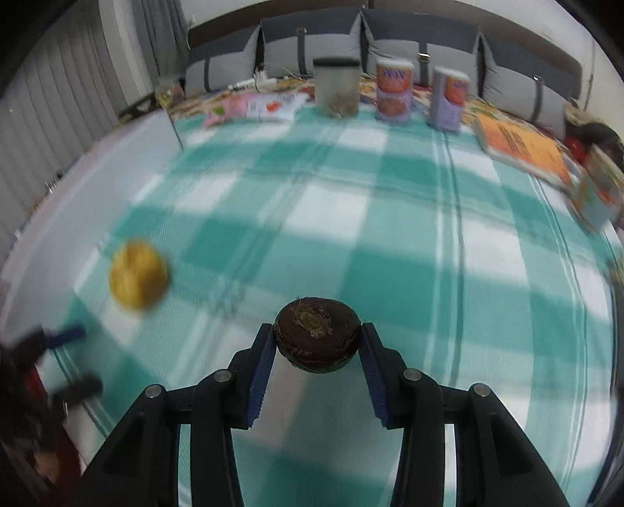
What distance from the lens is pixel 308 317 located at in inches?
4.50

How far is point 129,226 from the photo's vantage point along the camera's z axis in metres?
0.272

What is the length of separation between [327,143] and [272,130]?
0.124 meters

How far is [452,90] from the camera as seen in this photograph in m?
0.263

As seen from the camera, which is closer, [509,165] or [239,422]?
[239,422]

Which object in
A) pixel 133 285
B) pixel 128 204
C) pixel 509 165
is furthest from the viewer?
pixel 128 204

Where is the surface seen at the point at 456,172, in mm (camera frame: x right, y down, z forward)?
(185, -126, 260)

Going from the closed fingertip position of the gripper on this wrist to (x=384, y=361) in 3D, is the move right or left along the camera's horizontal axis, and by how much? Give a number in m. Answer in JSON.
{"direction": "right", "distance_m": 0.026}

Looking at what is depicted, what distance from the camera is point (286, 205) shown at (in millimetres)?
247

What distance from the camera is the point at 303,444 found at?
0.123 meters

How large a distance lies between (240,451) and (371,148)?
36.8cm

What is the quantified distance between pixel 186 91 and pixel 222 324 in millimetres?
1699

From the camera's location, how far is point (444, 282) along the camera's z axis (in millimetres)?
178

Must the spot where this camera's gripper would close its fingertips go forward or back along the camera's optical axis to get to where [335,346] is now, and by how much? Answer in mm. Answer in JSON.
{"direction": "back", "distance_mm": 25}

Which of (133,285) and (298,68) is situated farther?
(298,68)

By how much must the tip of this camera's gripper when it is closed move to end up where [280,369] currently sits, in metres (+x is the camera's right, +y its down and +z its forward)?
(-0.025, 0.034, 0.025)

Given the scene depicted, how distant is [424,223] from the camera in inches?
8.45

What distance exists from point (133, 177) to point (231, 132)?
0.211 metres

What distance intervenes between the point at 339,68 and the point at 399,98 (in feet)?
0.368

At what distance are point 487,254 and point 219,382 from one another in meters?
0.234

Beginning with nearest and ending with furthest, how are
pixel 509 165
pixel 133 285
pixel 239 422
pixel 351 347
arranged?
pixel 239 422 → pixel 351 347 → pixel 133 285 → pixel 509 165

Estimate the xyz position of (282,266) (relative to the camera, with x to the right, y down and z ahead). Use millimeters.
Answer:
(-28, -1, 203)

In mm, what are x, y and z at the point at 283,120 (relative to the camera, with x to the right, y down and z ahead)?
(-62, -282, 393)

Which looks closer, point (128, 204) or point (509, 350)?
point (509, 350)

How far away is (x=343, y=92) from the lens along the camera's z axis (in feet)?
1.124

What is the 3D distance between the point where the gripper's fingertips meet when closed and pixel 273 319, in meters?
0.057

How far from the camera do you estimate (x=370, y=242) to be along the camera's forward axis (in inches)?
8.19
